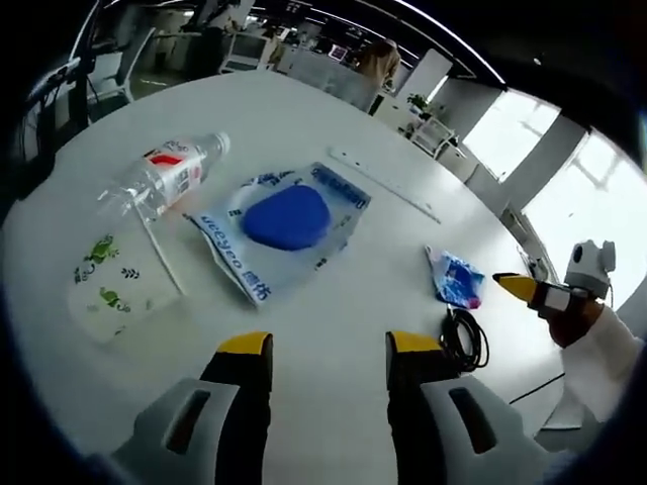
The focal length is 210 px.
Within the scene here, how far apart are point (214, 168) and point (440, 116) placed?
5.82 meters

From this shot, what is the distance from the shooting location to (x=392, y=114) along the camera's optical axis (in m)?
2.56

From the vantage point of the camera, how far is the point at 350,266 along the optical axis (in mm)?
236

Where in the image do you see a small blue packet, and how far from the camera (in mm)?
(457, 280), 311 mm

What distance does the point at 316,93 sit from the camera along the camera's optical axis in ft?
2.25

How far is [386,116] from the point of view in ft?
8.53

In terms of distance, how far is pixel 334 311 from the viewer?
0.19 metres

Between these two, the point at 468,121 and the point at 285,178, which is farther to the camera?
the point at 468,121

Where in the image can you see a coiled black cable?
(465, 338)

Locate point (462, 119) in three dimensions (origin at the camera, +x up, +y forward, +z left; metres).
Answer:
(2.604, 3.434, -2.874)

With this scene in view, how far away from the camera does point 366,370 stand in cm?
16.8

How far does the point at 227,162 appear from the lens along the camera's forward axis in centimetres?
24.7

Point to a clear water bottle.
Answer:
[168, 178]

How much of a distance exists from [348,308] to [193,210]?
0.604 ft

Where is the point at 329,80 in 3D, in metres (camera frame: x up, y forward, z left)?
(0.756, 0.809, 0.004)

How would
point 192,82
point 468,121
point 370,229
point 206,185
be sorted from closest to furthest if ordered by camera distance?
1. point 206,185
2. point 370,229
3. point 192,82
4. point 468,121

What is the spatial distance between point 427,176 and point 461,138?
4.01 metres

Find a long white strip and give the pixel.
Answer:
[384,185]

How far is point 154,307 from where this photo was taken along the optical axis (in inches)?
4.61

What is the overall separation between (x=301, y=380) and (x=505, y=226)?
94.90 inches

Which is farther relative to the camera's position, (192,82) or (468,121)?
(468,121)
